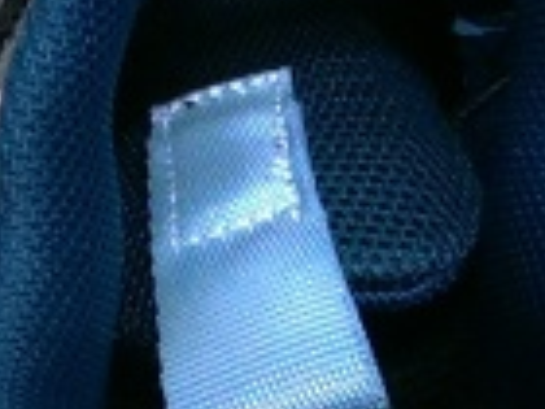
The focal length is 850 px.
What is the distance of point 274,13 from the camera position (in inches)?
3.77

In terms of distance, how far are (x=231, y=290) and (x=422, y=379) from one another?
0.84 inches

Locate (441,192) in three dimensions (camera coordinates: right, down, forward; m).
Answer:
(0.017, -0.001, 0.085)

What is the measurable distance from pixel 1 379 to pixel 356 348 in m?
0.031

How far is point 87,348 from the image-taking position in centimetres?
7.4

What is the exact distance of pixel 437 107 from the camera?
0.093m

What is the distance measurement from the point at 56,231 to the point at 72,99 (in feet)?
0.039

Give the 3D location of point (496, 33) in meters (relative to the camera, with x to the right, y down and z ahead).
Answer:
(0.022, -0.017, 0.088)

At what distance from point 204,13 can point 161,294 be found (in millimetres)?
34

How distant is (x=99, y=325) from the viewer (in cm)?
7.6

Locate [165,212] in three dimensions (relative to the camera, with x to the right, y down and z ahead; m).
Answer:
(-0.011, 0.001, 0.086)

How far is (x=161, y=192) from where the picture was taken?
87 mm

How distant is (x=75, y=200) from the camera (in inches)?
2.96

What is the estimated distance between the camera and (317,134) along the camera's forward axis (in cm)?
8.8

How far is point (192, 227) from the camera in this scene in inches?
3.31

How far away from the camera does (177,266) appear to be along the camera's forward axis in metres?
0.082
